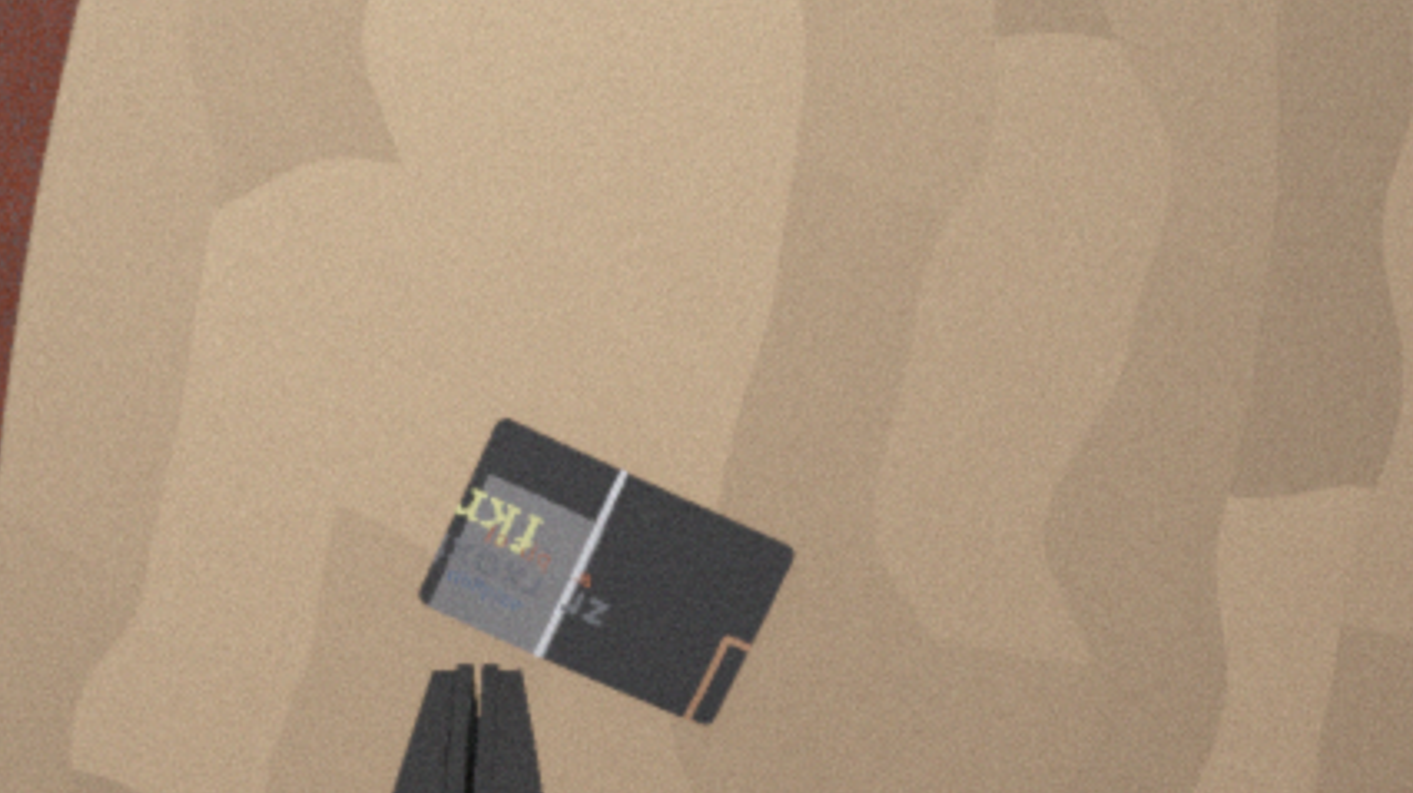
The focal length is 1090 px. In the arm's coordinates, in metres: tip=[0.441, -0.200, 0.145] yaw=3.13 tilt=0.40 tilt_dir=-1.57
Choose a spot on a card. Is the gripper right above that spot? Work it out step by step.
Card: pixel (605, 572)
Where the gripper would land: (523, 528)
Offset right in the image: about 0.021 m
Offset up in the image: about -0.013 m
Image right, in the arm's axes = (cos(yaw), sin(yaw)) = (cos(3.13), sin(3.13)) = (-1.000, 0.012)
Image up, in the arm's axes = (-sin(yaw), cos(yaw)) = (-0.012, -1.000)
Move = offset right * image right + offset up * image up = 0.021 * (-1.000, 0.012) + (-0.013) * (-0.012, -1.000) = (-0.021, 0.013) m
New position = tip + move = (0.441, -0.200) + (-0.021, 0.013) = (0.420, -0.187) m
Distance to move = sqrt((-0.021)^2 + 0.013^2) = 0.025 m
Lined up (within 0.02 m)? 0.025 >= 0.02, so no
